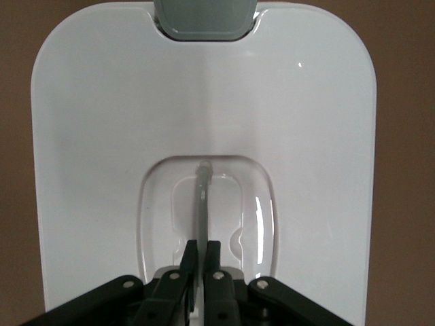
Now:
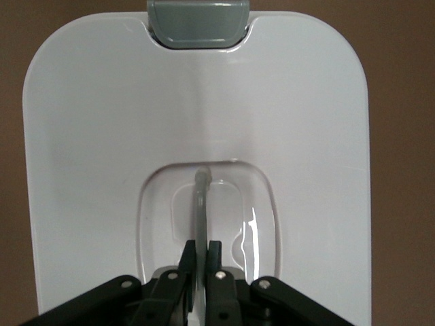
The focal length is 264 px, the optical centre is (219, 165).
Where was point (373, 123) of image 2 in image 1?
[381, 120]
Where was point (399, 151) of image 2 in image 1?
[407, 150]
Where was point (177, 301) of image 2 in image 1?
on the gripper
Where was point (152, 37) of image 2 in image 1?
[158, 28]
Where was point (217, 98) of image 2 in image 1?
[222, 91]
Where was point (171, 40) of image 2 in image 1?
[176, 31]
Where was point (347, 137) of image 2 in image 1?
[352, 134]
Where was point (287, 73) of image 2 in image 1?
[294, 67]
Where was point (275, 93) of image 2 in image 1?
[281, 87]
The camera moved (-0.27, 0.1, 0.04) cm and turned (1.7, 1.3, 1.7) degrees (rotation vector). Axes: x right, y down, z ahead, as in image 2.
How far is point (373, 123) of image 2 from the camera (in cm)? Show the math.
Same point in image 1: (381, 120)
Lens distortion: small
With the camera's turn undone = (381, 120) rotated by (-1.7, -1.3, -1.7) degrees = (371, 124)
Shift in x = 371 - 373 = -2 px, too small to triangulate
Depth by eye ≈ 33.3 cm
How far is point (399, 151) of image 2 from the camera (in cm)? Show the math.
Same point in image 1: (407, 150)
Lens distortion: small
With the camera's turn undone = (407, 150) rotated by (-1.7, -1.3, -1.7) degrees = (397, 153)
Shift in x = 397 - 399 = -2 px, too small to triangulate
Depth by eye ≈ 33.8 cm
